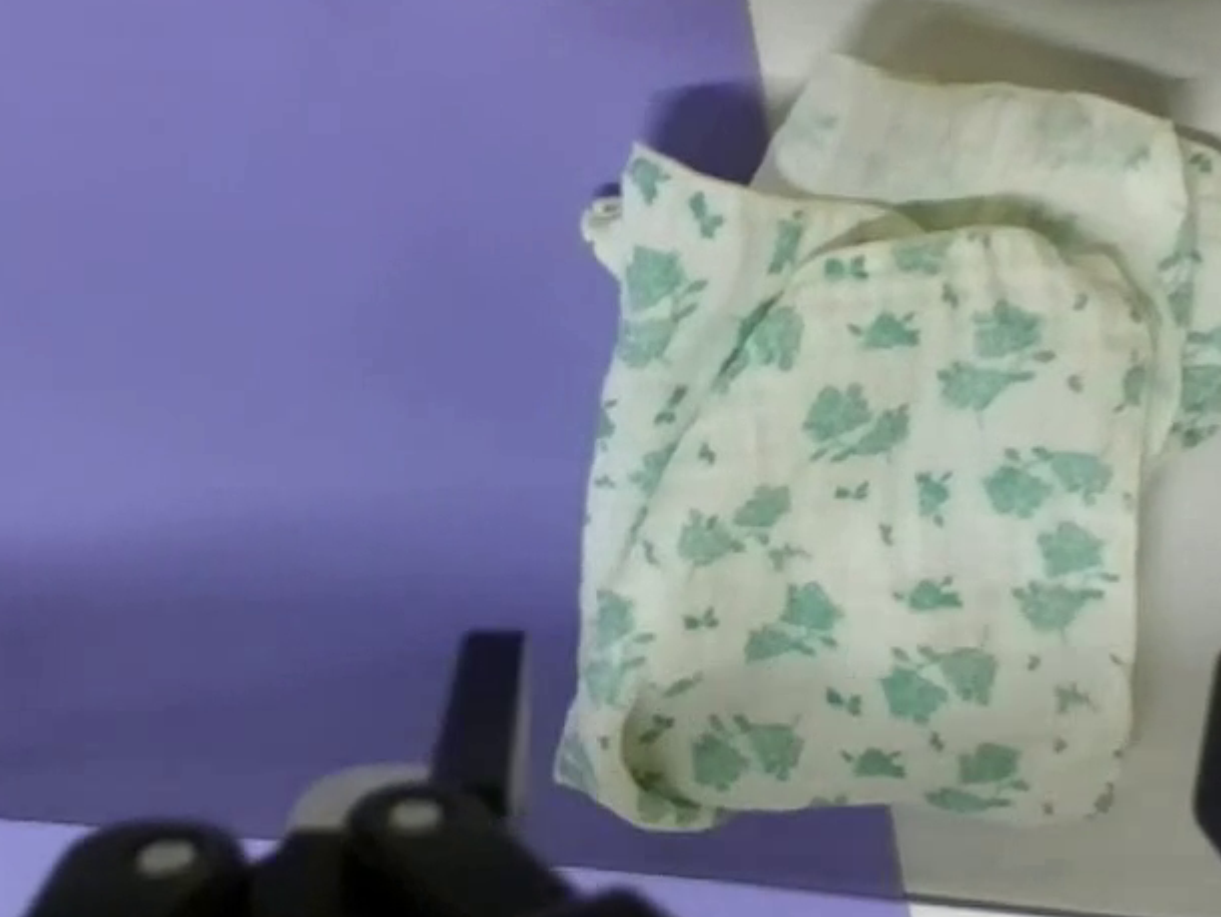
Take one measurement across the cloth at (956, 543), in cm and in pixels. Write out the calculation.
True span ≈ 16.9 cm
Endpoints: (945, 809), (978, 79)
Span in pixels = sqrt((978 - 945)^2 + (809 - 79)^2) = 731 px
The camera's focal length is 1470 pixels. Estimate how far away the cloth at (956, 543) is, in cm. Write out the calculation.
Distance from the camera = focal length * true span / span in pixels = 1470 * 16.9 / 731 = 34.0 cm
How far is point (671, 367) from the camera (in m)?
0.324
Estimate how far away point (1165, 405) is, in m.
0.324
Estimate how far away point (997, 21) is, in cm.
31.6
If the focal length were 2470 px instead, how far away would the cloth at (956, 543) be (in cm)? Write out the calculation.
Distance from the camera = focal length * true span / span in pixels = 2470 * 16.9 / 731 = 57.1 cm
